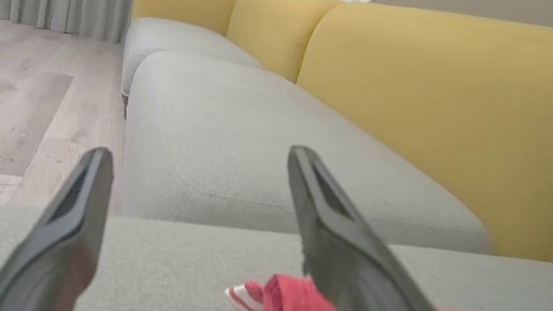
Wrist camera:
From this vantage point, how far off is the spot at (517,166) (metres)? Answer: 0.832 metres.
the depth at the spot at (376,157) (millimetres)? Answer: 895 millimetres.
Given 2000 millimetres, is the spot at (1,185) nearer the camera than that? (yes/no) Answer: Yes.
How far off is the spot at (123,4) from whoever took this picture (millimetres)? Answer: 3282 millimetres.
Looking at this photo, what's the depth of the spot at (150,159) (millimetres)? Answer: 723 millimetres.
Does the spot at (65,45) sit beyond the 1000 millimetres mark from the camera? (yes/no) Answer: Yes.
